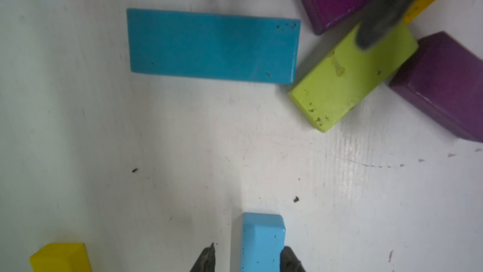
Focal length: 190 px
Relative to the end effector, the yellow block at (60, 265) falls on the left.
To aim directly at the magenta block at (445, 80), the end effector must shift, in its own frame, up.
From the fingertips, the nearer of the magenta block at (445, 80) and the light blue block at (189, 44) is the light blue block.
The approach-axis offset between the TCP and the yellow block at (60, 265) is 2.7 cm.
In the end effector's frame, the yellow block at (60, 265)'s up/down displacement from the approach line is 4.7 cm down.
